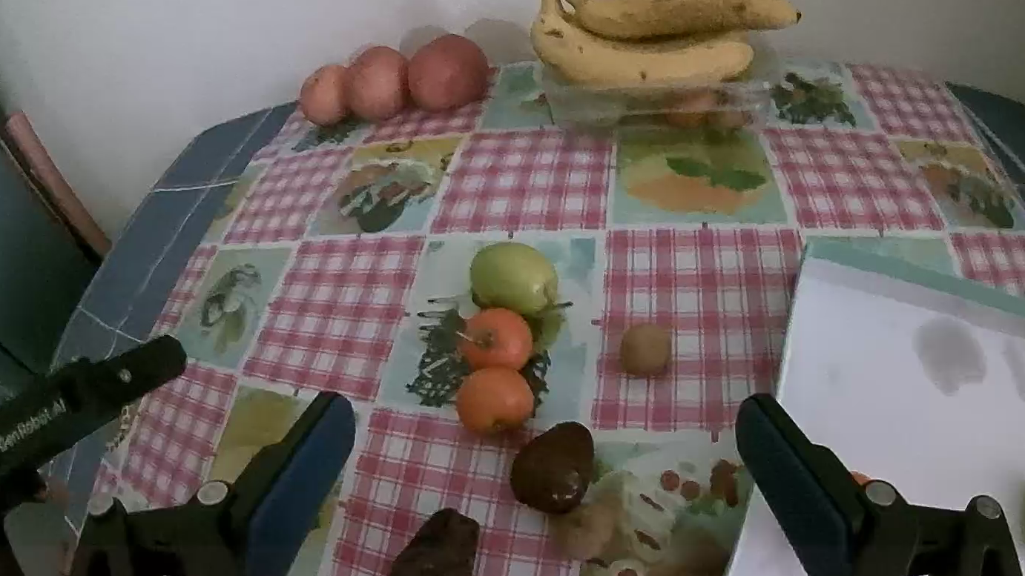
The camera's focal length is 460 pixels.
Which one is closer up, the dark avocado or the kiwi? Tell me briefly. The dark avocado, it seems.
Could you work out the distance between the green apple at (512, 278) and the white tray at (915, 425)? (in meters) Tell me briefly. 0.234 metres or so.
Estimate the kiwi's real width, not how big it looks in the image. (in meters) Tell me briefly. 0.027 metres, roughly.
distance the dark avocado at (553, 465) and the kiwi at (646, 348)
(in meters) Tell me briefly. Around 0.071 metres, point to point.
